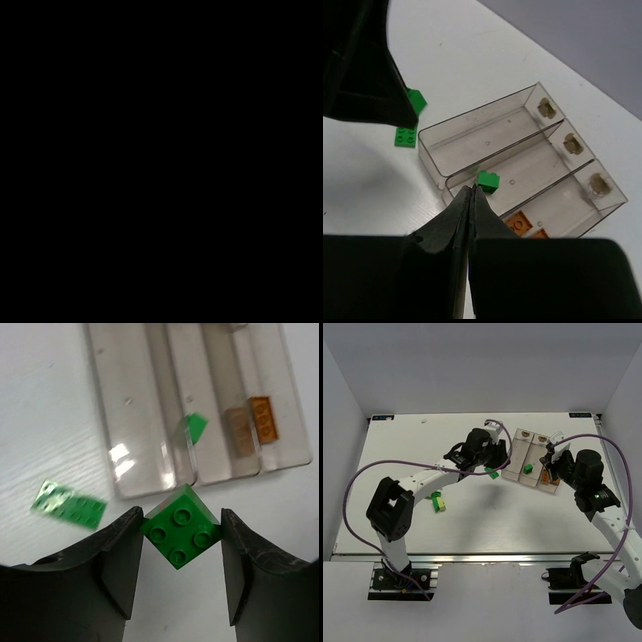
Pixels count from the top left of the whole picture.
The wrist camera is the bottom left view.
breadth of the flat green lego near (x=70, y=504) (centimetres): 3.2
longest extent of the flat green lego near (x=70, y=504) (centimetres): 6.6
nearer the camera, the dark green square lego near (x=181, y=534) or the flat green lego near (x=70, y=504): dark green square lego
